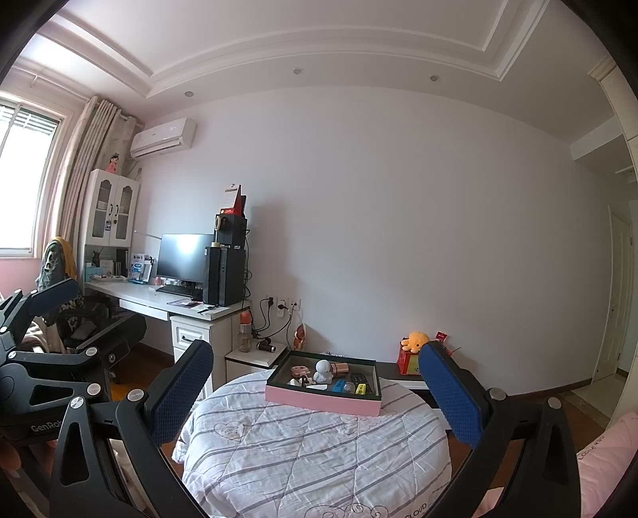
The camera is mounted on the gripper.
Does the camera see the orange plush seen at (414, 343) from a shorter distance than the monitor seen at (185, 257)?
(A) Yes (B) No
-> A
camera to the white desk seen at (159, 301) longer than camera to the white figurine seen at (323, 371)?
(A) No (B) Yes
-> B
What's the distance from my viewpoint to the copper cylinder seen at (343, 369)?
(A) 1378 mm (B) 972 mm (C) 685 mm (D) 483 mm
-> C
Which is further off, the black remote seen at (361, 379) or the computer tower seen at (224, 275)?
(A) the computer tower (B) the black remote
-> A
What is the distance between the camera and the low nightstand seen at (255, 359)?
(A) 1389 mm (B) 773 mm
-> A
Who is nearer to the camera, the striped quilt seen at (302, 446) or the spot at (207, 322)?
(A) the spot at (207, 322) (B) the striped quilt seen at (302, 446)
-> B
